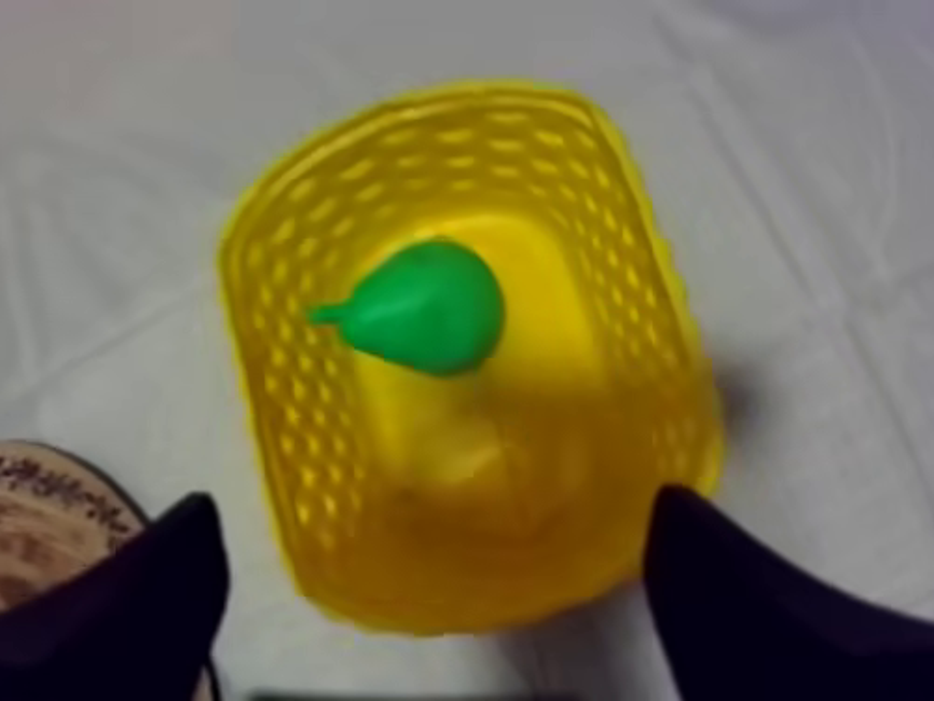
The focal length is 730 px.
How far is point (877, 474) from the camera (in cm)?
33.7
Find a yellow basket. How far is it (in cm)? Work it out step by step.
Location: (638, 280)
Edges: (250, 413), (686, 304)
Span in pixels = √((686 − 250)² + (413 − 304)²) = 449 px
Real span ≈ 17.9 cm
Distance from the camera = focal length × real span / span in pixels = 730 × 17.9 / 449 = 29.1 cm
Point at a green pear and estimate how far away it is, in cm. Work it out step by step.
Location: (427, 308)
Edges: (370, 353), (491, 272)
Span in pixels = √((491 − 370)² + (353 − 272)²) = 146 px
Real span ≈ 7.5 cm
Distance from the camera = focal length × real span / span in pixels = 730 × 7.5 / 146 = 37.5 cm
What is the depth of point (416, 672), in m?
0.354
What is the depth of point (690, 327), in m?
0.263
